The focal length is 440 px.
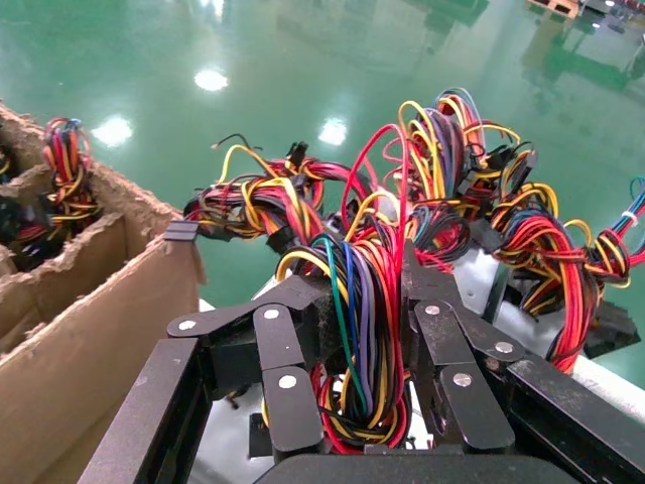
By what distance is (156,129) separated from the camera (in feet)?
6.573

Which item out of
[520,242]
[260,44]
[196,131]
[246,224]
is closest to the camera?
[520,242]

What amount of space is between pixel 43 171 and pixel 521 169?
415 millimetres

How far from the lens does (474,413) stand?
3.09 inches

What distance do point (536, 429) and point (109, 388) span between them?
36.6cm

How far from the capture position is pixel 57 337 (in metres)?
0.297

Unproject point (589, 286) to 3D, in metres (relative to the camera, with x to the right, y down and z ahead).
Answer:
(0.162, 0.027, 0.253)

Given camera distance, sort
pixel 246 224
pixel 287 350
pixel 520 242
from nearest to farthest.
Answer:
pixel 287 350, pixel 520 242, pixel 246 224

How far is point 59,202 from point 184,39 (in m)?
2.527

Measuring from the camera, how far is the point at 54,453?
344mm

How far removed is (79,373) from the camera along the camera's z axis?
0.329 m

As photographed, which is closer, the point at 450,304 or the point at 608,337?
the point at 450,304

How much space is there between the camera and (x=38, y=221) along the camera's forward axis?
1.285 feet

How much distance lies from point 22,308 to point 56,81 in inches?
84.22

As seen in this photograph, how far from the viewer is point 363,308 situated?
13.6 centimetres

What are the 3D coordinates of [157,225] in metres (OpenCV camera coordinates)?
(-0.143, -0.014, 0.396)

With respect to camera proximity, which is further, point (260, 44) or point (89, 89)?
point (260, 44)

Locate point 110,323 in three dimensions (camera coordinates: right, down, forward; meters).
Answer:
(-0.156, 0.060, 0.337)

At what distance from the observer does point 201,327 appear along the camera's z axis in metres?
0.113

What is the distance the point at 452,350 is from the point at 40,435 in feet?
1.107

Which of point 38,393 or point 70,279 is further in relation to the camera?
point 70,279

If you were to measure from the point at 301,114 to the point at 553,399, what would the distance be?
235.6 centimetres

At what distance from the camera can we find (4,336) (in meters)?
0.347
